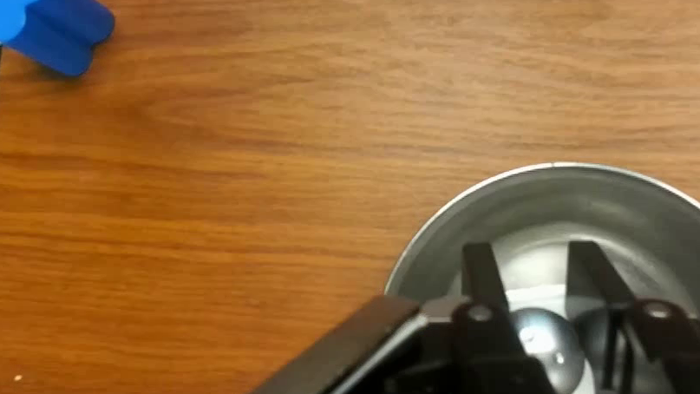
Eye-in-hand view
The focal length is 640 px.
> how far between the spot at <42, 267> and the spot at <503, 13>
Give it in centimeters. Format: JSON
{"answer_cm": 23}
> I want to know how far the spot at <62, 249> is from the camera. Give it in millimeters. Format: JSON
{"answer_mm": 303}
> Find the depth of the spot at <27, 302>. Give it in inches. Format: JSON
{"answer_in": 12}
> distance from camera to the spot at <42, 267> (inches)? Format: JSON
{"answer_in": 12}
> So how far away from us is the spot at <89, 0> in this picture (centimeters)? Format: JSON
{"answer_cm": 30}
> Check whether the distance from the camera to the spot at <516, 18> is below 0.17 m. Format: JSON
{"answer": false}
